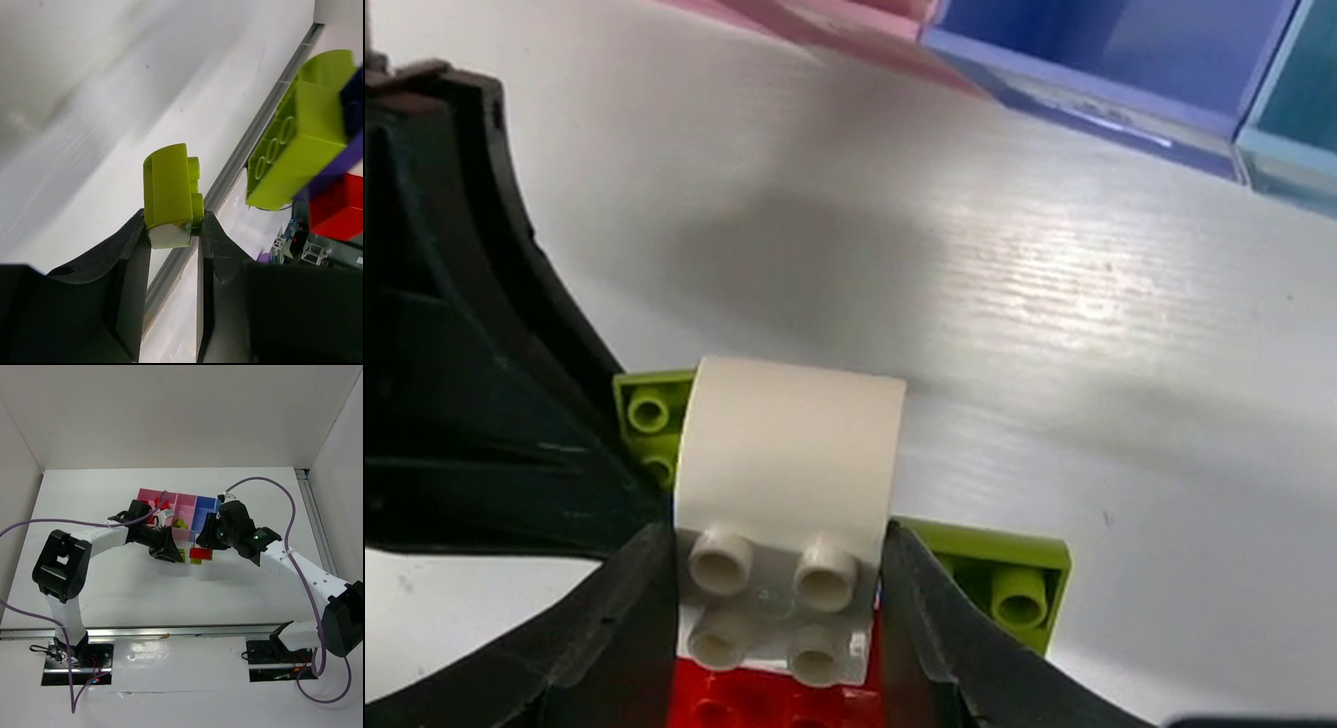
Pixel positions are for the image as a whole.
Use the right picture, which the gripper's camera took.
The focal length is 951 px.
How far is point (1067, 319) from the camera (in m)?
0.283
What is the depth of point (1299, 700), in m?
0.264
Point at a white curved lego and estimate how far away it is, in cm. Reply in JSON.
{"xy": [790, 487], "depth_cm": 13.6}
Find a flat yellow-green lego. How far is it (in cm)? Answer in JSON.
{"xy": [1005, 577], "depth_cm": 16.6}
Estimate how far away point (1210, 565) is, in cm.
27.2
